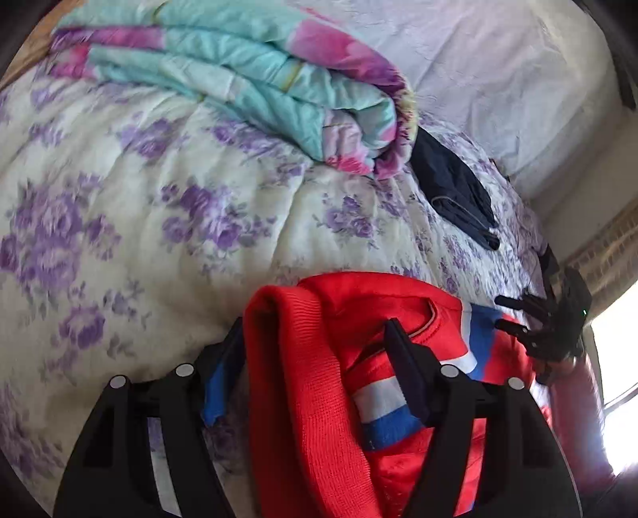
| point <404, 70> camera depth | 439 millimeters |
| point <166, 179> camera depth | 111 millimeters |
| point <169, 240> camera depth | 100 millimeters |
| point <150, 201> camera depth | 101 millimeters |
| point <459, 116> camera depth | 497 millimeters |
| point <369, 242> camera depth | 173 millimeters |
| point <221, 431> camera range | 75 millimeters |
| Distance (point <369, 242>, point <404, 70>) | 559 millimeters |
